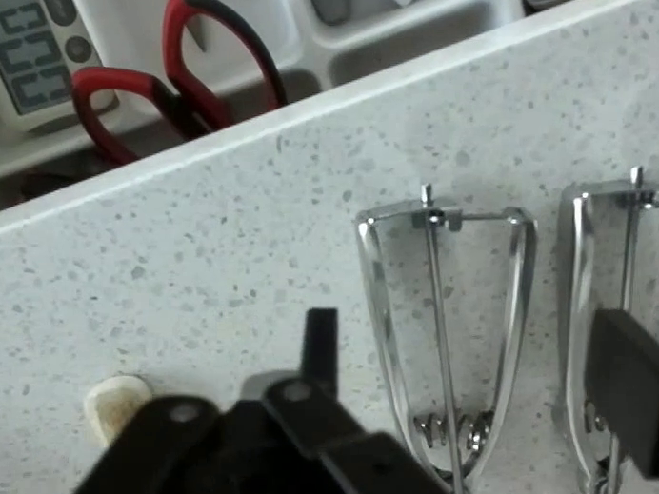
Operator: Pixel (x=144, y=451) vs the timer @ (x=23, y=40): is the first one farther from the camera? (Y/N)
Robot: N.
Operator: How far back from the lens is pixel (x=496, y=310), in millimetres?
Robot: 255 millimetres.
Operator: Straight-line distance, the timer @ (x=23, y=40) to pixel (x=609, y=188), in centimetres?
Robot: 28.7 centimetres.
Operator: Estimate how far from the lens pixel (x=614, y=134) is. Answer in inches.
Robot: 9.4 inches.
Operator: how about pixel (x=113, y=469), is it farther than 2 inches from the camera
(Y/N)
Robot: Y.
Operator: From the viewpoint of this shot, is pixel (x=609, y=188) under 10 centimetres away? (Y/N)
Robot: N.
